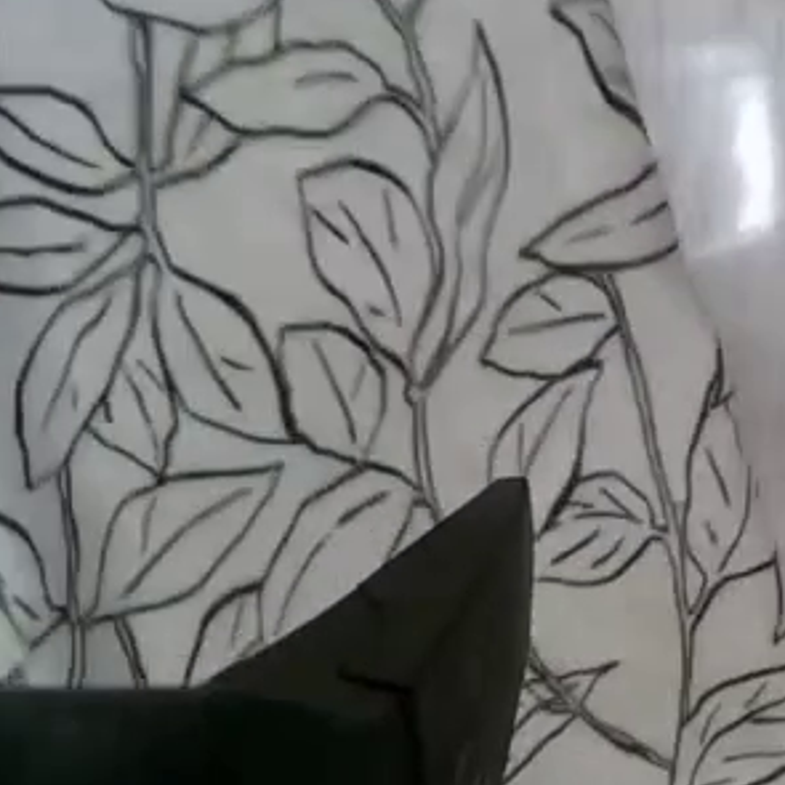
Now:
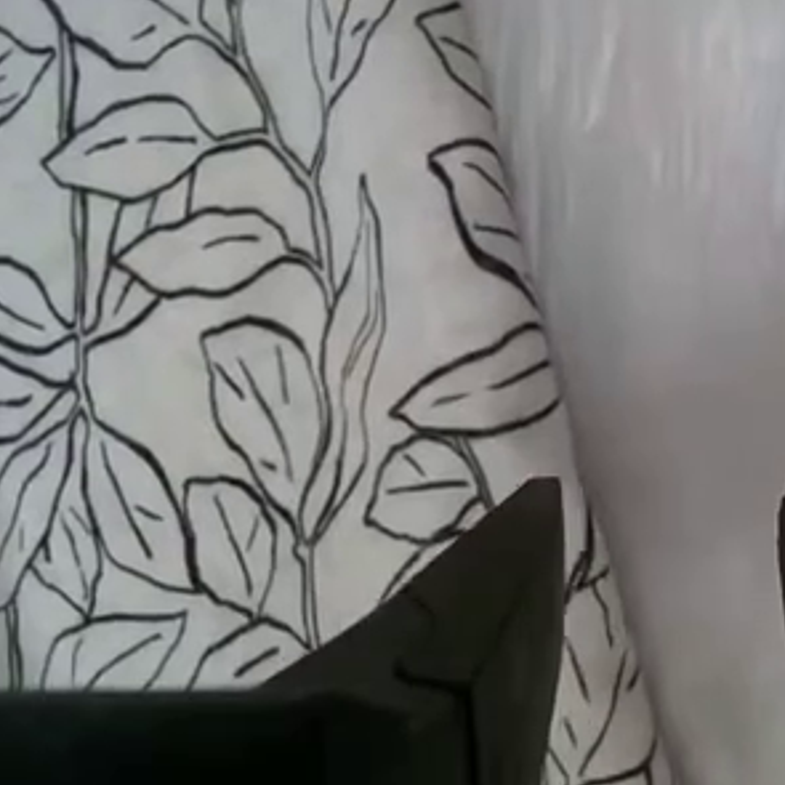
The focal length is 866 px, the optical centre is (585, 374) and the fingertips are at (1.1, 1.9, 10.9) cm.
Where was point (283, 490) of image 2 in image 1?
[392, 335]
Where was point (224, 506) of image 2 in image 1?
[325, 354]
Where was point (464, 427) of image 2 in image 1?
[606, 261]
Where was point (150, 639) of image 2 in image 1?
[237, 495]
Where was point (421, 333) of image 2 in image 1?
[559, 172]
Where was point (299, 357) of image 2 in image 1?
[406, 201]
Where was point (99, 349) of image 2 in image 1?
[171, 191]
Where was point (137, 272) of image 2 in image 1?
[214, 109]
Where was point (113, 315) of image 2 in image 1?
[186, 154]
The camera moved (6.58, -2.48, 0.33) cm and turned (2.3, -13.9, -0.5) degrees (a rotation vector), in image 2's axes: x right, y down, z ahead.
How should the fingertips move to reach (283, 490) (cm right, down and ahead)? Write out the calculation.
In image 1: (392, 335)
Lens distortion: small
Without the rotation = (392, 335) rotated by (-2.3, 13.9, 0.5) degrees = (605, 370)
Disparity in x = 605 - 283 = 322 px
Pixels from centre = 605 - 585 = 20 px
Depth = (focal length * move right - pixels from centre * move ahead) / disparity = (866 * 6.58 - 20 * 0.33) / 322 = (5698.28 - 6.6) / 322 = 5691.68 / 322 = 17.7 cm
Right of the camera = (x - centre x) * depth / focal length = (283 - 585) * 17.7 / 866 = -6.2 cm
Down from the camera = (y - centre y) * depth / focal length = (490 - 374) * 17.7 / 866 = 2.4 cm
Offset = (right, down, depth) - fingertips = (-6.2, 2.4, 17.7) - (1.1, 1.9, 10.9) = (-7.3, 0.5, 6.8) cm
Between the fingers? no
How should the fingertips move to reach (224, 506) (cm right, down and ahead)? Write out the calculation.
In image 1: (325, 354)
Lens distortion: small
Without the rotation = (325, 354) rotated by (-2.3, 13.9, 0.5) degrees = (543, 388)
Disparity in x = 543 - 224 = 319 px
Pixels from centre = 543 - 585 = -42 px
Depth = (focal length * move right - pixels from centre * move ahead) / disparity = (866 * 6.58 - (-42) * 0.33) / 319 = (5698.28 - (-13.86)) / 319 = 5712.14 / 319 = 17.9 cm
Right of the camera = (x - centre x) * depth / focal length = (224 - 585) * 17.9 / 866 = -7.5 cm
Down from the camera = (y - centre y) * depth / focal length = (506 - 374) * 17.9 / 866 = 2.7 cm
Offset = (right, down, depth) - fingertips = (-7.5, 2.7, 17.9) - (1.1, 1.9, 10.9) = (-8.6, 0.8, 7.0) cm
Between the fingers? no
